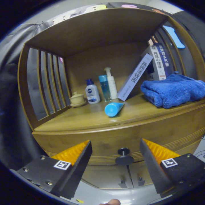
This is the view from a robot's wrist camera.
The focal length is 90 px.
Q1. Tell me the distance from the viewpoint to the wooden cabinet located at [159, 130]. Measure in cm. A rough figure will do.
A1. 16

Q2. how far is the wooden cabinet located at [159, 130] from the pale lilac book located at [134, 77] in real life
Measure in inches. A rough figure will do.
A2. 10

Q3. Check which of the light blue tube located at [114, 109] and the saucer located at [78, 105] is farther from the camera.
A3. saucer

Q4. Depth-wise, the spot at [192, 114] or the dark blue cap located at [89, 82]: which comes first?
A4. spot at [192, 114]

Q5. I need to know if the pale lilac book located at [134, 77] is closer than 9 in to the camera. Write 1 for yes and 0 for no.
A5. 0

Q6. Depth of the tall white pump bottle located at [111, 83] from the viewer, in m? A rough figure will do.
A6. 0.45

